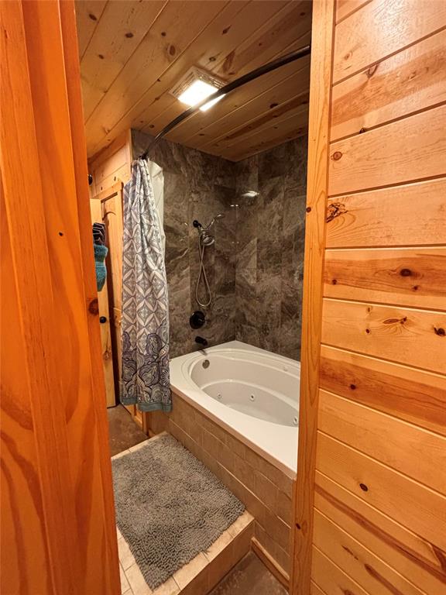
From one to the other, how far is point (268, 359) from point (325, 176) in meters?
1.80

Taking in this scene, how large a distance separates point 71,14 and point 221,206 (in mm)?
2192

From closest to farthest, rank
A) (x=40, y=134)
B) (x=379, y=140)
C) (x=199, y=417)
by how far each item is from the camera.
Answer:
(x=40, y=134) < (x=379, y=140) < (x=199, y=417)

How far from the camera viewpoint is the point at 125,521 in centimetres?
132

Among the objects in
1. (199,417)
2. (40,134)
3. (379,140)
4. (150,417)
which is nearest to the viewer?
(40,134)

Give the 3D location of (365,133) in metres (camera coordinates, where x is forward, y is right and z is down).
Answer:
(0.69, 0.39, -0.45)

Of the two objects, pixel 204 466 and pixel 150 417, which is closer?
pixel 204 466

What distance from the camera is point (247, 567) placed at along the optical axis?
1.25 metres

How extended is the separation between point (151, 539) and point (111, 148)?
2.66m

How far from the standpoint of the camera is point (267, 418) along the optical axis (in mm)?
2156

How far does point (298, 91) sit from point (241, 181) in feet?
3.60

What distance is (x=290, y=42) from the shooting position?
1166 millimetres

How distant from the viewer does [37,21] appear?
12.8 inches

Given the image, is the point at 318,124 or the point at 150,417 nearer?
the point at 318,124

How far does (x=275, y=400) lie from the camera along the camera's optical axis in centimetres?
216

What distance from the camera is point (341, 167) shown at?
749 millimetres

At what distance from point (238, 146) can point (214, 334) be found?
175 cm

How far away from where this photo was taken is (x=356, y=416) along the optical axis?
2.54ft

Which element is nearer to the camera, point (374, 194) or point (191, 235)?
point (374, 194)

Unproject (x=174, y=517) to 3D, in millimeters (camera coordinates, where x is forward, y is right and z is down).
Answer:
(1327, -253, 1153)

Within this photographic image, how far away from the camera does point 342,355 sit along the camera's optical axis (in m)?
0.79

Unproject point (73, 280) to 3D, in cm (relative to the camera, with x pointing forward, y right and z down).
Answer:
(37, -22, -2)

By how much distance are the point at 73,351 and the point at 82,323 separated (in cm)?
4
